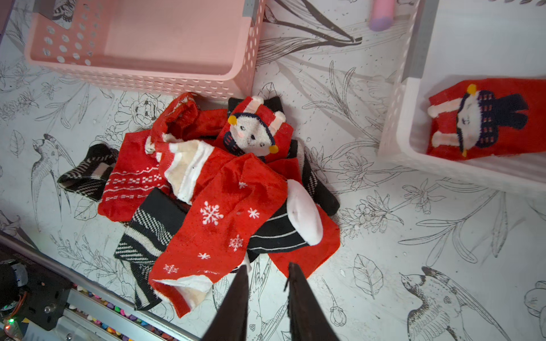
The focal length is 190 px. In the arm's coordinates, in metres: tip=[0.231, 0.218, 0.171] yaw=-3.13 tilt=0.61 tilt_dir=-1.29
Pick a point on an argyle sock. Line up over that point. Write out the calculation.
Argyle sock: pixel (323, 197)
Where the gripper would land: (287, 234)
Gap right in the picture ≈ 0.039 m
Gap up in the picture ≈ 0.034 m
Picture right, in the arm's axes = (cos(yaw), sin(yaw)) = (cos(-3.13), sin(-3.13)) = (-1.000, -0.012)
Picture up, in the arm's axes = (-sin(yaw), cos(yaw)) = (0.012, -1.000)
Move = gap right × picture right + gap up × picture up = 0.039 × (-1.000, -0.012) + 0.034 × (0.012, -1.000) = (-0.039, -0.034) m
Target = tip + move = (0.231, 0.218) + (-0.039, -0.034) = (0.192, 0.184) m
Distance to move = √((-0.039)² + (-0.034)²) = 0.052 m
Already lined up (within 0.02 m)? 0.052 ≥ 0.02, so no
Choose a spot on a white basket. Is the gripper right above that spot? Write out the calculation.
White basket: pixel (484, 38)
Where the gripper would land: (287, 234)
Gap right in the picture ≈ 0.232 m
Gap up in the picture ≈ 0.210 m
Picture right, in the arm's axes = (cos(yaw), sin(yaw)) = (cos(-3.13), sin(-3.13)) = (-1.000, -0.012)
Picture up, in the arm's axes = (-sin(yaw), cos(yaw)) = (0.012, -1.000)
Move = gap right × picture right + gap up × picture up = 0.232 × (-1.000, -0.012) + 0.210 × (0.012, -1.000) = (-0.229, -0.213) m
Target = tip + move = (0.231, 0.218) + (-0.229, -0.213) = (0.002, 0.005) m
Distance to move = √((-0.229)² + (-0.213)²) = 0.313 m
Lined up (within 0.02 m)? 0.313 ≥ 0.02, so no
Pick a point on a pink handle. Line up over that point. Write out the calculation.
Pink handle: pixel (382, 19)
Where the gripper would land: (287, 234)
Gap right in the picture ≈ 0.115 m
Gap up in the picture ≈ 0.236 m
Picture right, in the arm's axes = (cos(yaw), sin(yaw)) = (cos(-3.13), sin(-3.13)) = (-1.000, -0.012)
Picture up, in the arm's axes = (-sin(yaw), cos(yaw)) = (0.012, -1.000)
Move = gap right × picture right + gap up × picture up = 0.115 × (-1.000, -0.012) + 0.236 × (0.012, -1.000) = (-0.112, -0.237) m
Target = tip + move = (0.231, 0.218) + (-0.112, -0.237) = (0.119, -0.019) m
Distance to move = √((-0.112)² + (-0.237)²) = 0.262 m
Already lined up (within 0.02 m)? 0.262 ≥ 0.02, so no
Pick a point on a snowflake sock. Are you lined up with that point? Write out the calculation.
Snowflake sock: pixel (84, 180)
Where the gripper would land: (287, 234)
Gap right in the picture ≈ -0.271 m
Gap up in the picture ≈ 0.050 m
Picture right, in the arm's axes = (cos(yaw), sin(yaw)) = (cos(-3.13), sin(-3.13)) = (-1.000, -0.012)
Picture up, in the arm's axes = (-sin(yaw), cos(yaw)) = (0.012, -1.000)
Move = gap right × picture right + gap up × picture up = -0.271 × (-1.000, -0.012) + 0.050 × (0.012, -1.000) = (0.272, -0.047) m
Target = tip + move = (0.231, 0.218) + (0.272, -0.047) = (0.503, 0.171) m
Distance to move = √(0.272² + (-0.047)²) = 0.276 m
Lined up (within 0.02 m)? 0.276 ≥ 0.02, so no
